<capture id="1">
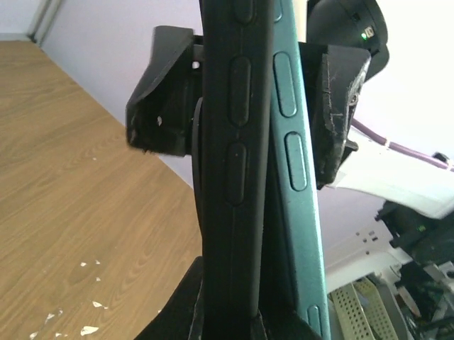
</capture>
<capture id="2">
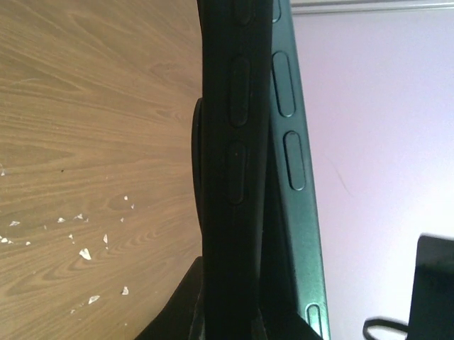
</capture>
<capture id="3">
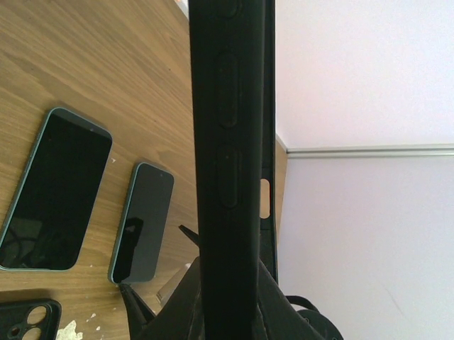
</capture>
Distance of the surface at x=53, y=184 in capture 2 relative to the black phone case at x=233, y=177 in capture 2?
29.6 centimetres.
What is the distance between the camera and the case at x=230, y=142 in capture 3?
5.3 centimetres.
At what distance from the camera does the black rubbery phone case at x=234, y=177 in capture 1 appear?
5.0 centimetres.
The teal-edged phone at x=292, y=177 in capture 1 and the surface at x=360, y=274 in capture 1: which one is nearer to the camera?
The teal-edged phone at x=292, y=177 in capture 1.
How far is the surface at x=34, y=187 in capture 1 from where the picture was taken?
42.9 centimetres.
